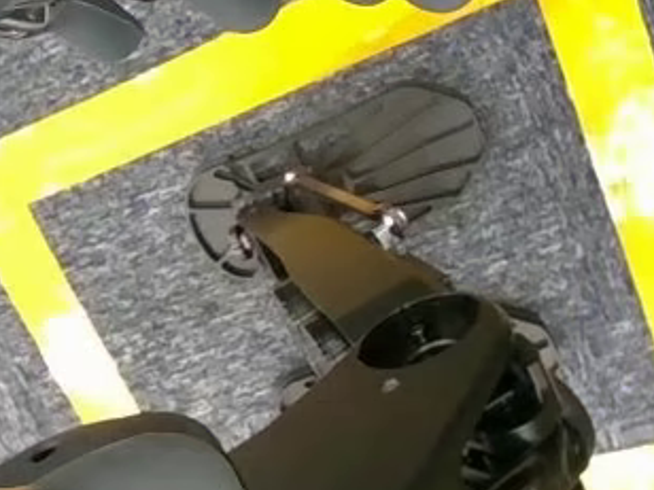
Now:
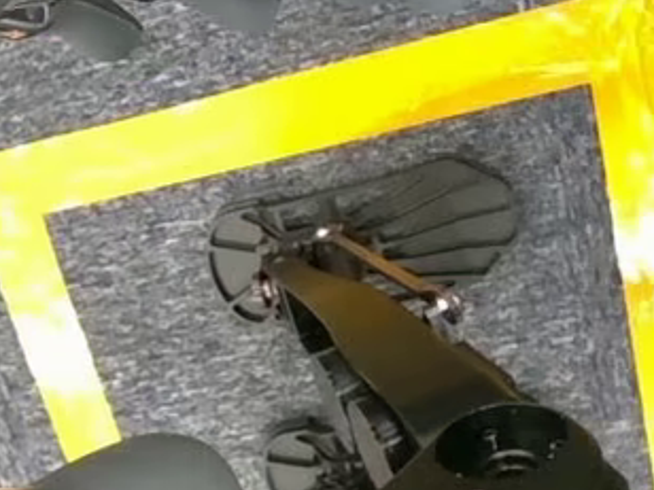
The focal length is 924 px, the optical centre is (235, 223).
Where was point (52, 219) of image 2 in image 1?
[37, 207]
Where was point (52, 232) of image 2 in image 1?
[39, 220]
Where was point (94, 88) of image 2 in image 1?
[54, 72]
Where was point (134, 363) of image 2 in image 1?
[140, 336]
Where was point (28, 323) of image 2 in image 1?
[34, 312]
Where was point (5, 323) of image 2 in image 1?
[12, 316]
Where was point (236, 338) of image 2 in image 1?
[233, 296]
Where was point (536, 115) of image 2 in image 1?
[484, 28]
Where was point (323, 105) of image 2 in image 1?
[275, 52]
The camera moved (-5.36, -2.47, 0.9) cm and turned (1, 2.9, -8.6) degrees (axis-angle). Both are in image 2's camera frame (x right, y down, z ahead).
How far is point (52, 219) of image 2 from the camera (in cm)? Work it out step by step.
Same point in image 1: (37, 207)
Lens distortion: small
Corrected for the turn = (37, 207) rotated by (-1, -2.9, 8.6) degrees = (-9, 190)
Shift in x = -9 - 52 = -61 px
Pixels from centre = -9 - 235 = -244 px
Depth = (focal length · move right - pixels from centre · move ahead) / shift = (924 · (-5.36) - (-244) · 0.9) / (-61) = (-4952.64 - (-219.6)) / (-61) = -4733.04 / (-61) = 77.6 cm
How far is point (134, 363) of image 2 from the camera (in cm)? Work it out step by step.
Same point in image 1: (140, 336)
Lens distortion: small
Corrected for the turn = (140, 336) rotated by (-1, -2.9, 8.6) degrees = (75, 334)
Shift in x = 75 - 134 = -59 px
Pixels from centre = 75 - 235 = -160 px
Depth = (focal length · move right - pixels from centre · move ahead) / shift = (924 · (-5.36) - (-160) · 0.9) / (-59) = (-4952.64 - (-144)) / (-59) = -4808.64 / (-59) = 81.5 cm
